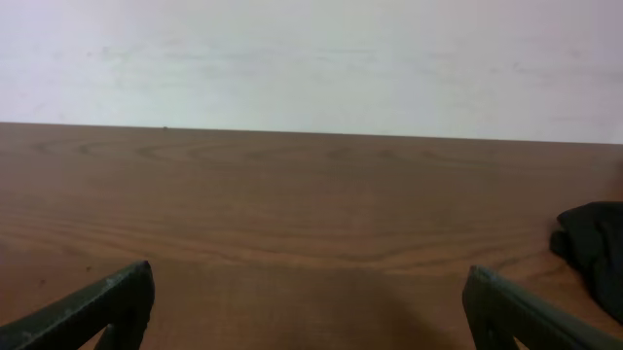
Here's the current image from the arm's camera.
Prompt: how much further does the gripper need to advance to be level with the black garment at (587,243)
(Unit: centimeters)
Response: Roughly 18.7cm.

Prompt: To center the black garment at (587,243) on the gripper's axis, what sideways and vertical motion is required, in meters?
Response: The gripper should go 0.278m right and 0.123m down.

